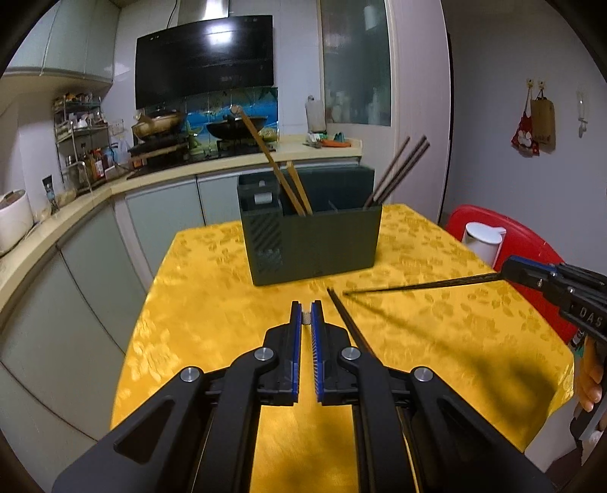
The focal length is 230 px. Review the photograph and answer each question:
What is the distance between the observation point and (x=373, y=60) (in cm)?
70.0

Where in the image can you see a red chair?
[530, 242]

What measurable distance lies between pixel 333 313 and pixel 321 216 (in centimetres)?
13.3

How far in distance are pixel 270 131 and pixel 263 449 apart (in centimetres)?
153.7

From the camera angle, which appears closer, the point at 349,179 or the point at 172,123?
the point at 349,179

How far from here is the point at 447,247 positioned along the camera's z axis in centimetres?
44.3

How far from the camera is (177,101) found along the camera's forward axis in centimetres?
107.0

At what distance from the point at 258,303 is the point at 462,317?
0.306m

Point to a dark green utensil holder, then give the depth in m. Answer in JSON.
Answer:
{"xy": [310, 234], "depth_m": 0.331}

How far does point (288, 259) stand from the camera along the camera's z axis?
0.347m

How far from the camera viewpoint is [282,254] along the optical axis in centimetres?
34.0

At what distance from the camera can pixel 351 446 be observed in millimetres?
157

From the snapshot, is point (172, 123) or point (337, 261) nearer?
point (337, 261)

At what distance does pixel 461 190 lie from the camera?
5.922ft

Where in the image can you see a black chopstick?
(417, 284)

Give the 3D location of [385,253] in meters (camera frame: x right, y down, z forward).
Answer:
(0.160, 0.003, 0.432)

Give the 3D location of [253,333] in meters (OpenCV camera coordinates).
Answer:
(-0.063, 0.104, 0.283)

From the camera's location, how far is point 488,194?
4.925ft

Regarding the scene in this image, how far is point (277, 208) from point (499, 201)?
2043mm

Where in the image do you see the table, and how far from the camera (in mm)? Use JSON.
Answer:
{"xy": [197, 303], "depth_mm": 327}
